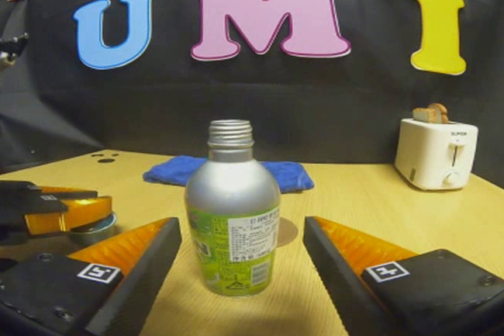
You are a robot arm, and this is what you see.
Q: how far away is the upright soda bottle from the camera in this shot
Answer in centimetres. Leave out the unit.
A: 16.4
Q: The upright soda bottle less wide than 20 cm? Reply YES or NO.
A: YES
